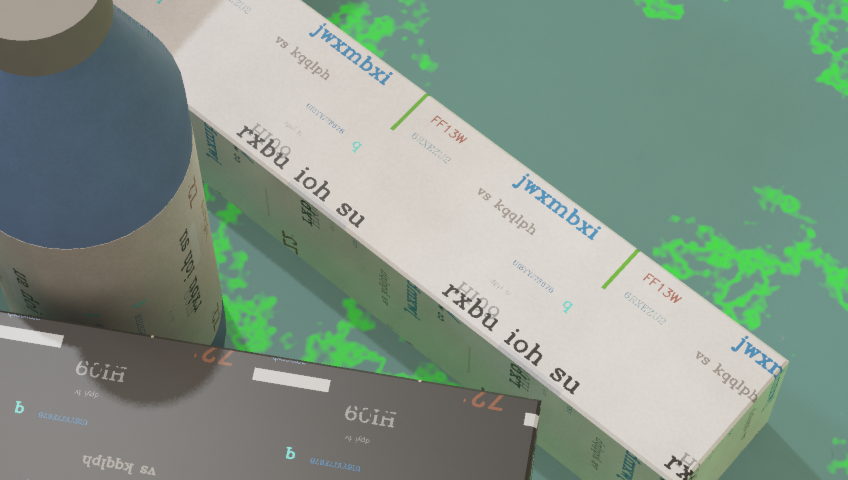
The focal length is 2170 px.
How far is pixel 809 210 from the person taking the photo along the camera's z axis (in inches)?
23.18

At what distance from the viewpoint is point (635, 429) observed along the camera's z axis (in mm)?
517

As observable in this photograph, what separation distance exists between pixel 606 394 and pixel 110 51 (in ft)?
0.50

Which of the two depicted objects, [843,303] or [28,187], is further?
[843,303]

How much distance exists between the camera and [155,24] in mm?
570

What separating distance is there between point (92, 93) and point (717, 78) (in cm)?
22.4

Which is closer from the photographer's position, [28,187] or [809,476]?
[28,187]

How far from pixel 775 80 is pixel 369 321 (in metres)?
0.14

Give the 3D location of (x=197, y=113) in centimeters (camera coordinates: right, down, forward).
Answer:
(-5.8, -3.2, 55.8)

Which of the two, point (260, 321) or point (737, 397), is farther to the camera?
point (260, 321)

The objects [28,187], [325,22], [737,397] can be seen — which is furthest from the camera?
[325,22]

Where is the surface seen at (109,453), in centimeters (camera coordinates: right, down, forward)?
(-6.8, 4.6, 47.0)

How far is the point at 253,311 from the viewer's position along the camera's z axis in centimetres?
57.4

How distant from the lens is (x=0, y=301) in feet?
1.89

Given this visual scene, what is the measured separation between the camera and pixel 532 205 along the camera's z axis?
54.5 centimetres

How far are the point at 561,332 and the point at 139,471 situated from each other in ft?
0.38

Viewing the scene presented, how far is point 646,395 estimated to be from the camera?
52.1 centimetres

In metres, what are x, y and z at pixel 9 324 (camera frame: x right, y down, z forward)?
(-0.092, 0.019, 0.484)

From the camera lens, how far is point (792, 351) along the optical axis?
22.41 inches

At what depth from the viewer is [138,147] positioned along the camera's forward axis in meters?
0.46

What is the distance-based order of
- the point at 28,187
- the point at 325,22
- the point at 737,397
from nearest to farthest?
the point at 28,187 < the point at 737,397 < the point at 325,22

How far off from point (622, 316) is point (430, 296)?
0.05 m

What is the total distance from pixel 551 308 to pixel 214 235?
0.10 meters
